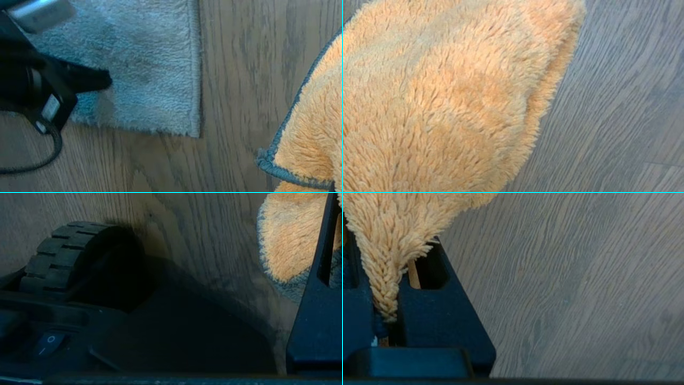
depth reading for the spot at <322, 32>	37 centimetres.
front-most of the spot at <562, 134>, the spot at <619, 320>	The spot at <562, 134>.
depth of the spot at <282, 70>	39 centimetres.
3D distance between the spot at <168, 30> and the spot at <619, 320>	72 centimetres.
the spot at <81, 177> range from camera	46 centimetres.
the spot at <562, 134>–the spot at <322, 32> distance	30 centimetres.
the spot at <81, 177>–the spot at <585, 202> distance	67 centimetres.
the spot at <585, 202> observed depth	43 centimetres.
